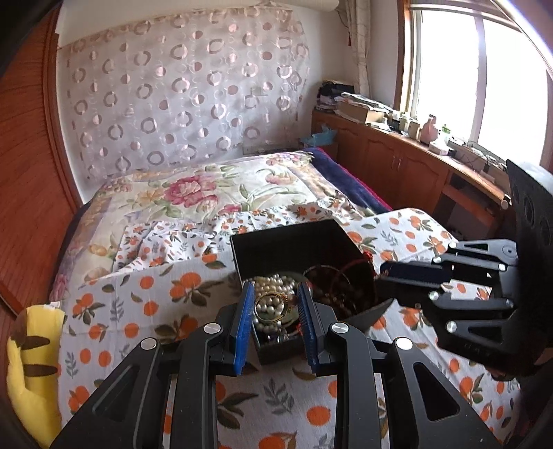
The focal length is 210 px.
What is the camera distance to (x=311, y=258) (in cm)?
26.5

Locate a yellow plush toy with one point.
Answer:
[31, 366]

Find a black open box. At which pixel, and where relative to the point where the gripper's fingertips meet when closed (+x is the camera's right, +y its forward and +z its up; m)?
(286, 245), offset (0.013, 0.119, 0.023)

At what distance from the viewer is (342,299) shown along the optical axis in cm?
21.0

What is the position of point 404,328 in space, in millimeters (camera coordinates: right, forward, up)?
(149, 196, -108)

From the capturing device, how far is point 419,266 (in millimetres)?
135

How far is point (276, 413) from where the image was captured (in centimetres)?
13.6

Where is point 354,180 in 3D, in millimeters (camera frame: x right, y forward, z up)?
(421, 1071, 293)

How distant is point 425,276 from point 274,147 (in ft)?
6.878

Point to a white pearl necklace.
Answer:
(276, 284)

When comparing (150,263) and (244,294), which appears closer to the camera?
(244,294)

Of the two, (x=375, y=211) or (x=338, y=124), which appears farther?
(x=338, y=124)

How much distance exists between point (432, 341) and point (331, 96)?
84.89 inches

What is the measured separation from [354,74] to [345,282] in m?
2.233

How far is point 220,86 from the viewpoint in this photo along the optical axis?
148.2cm

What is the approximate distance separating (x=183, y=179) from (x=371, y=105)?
149.5 cm

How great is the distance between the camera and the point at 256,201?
2.910ft

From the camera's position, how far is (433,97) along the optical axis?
1128 mm

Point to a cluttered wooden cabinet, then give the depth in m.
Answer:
(397,152), 1.231 m

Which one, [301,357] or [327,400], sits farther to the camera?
[301,357]

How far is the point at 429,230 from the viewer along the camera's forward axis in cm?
33.8

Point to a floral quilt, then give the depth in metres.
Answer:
(207, 190), 0.960 metres
